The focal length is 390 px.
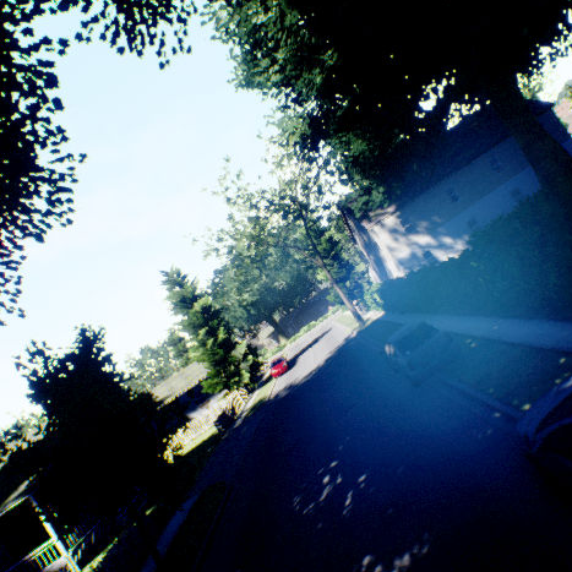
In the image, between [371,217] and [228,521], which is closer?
[228,521]

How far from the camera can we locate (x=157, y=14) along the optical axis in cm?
1193

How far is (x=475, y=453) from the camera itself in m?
7.61

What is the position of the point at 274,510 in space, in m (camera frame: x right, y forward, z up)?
(-0.26, 11.63, -6.44)

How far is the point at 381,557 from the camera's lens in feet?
22.4

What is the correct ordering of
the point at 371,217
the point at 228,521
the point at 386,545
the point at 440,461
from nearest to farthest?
the point at 386,545
the point at 440,461
the point at 228,521
the point at 371,217

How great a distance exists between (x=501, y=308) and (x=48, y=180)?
1698 cm

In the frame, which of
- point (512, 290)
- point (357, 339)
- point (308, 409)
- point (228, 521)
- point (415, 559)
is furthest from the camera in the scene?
point (357, 339)

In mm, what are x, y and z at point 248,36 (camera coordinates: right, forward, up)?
(-2359, 24845, 16022)

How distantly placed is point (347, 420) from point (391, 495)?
626 cm

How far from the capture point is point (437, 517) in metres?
6.75

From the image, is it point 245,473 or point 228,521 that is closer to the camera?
point 228,521

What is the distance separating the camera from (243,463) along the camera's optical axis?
18662 mm

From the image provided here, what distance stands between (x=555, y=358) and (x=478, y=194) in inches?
1148

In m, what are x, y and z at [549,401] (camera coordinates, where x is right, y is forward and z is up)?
(4.01, 5.66, -1.75)

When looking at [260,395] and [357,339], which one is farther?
[260,395]

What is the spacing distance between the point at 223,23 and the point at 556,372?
88.3 ft

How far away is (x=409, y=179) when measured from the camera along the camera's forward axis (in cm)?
3598

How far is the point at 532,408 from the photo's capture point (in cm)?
594

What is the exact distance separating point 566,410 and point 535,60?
29.0 m

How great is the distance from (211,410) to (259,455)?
2143 centimetres

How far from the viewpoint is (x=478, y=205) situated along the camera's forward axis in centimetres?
3350

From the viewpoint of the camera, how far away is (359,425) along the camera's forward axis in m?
13.2
